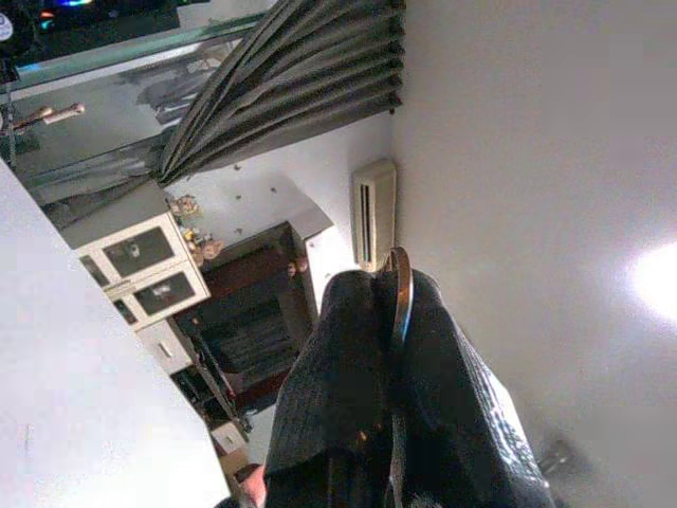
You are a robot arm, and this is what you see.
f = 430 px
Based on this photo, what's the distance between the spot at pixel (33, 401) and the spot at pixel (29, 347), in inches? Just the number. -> 2.4
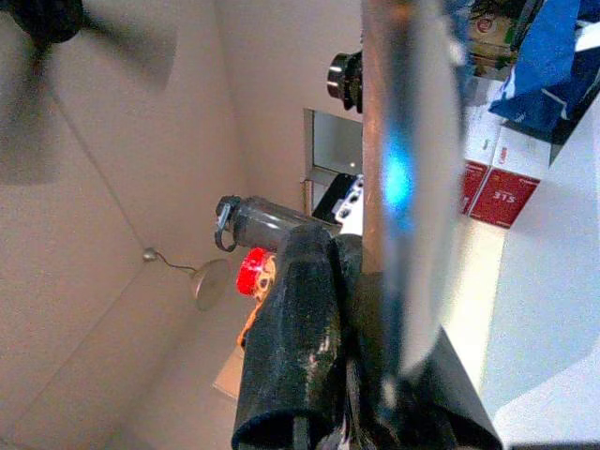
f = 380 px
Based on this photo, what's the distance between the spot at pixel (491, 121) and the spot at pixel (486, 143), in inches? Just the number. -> 3.0
